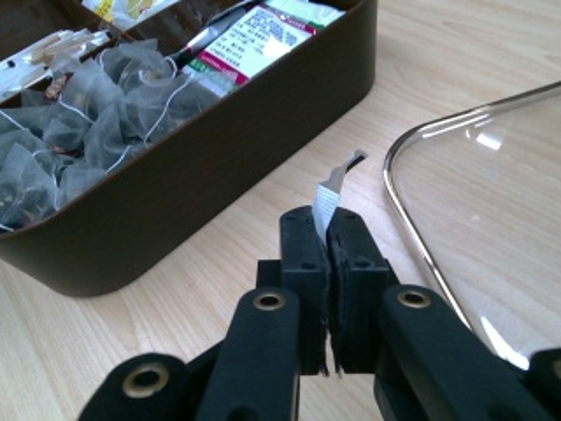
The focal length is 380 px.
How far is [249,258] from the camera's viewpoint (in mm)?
196

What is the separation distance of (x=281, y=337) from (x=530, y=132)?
0.698ft

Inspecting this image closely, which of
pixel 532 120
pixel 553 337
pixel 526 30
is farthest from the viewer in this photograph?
pixel 526 30

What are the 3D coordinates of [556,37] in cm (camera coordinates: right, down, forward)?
(18.4, -11.5, 24.9)

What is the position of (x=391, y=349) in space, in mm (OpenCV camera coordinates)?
(20, 25, 68)

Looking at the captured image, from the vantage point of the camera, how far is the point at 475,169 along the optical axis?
20.1cm

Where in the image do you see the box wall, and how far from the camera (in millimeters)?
(204, 165), 185 millimeters

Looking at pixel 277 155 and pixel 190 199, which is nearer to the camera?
pixel 190 199

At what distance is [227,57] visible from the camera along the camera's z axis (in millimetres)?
216

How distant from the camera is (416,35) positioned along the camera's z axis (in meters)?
0.278

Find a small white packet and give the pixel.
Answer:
[332,186]

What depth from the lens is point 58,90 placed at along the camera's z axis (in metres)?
0.209

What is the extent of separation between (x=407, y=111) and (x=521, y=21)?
120 millimetres

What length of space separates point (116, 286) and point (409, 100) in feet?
0.666

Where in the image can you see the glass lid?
(546,218)

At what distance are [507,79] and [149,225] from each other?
9.03 inches

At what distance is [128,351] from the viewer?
0.179 meters

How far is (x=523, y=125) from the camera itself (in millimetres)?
213

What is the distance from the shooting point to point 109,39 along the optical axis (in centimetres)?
24.5

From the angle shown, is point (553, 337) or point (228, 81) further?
point (228, 81)
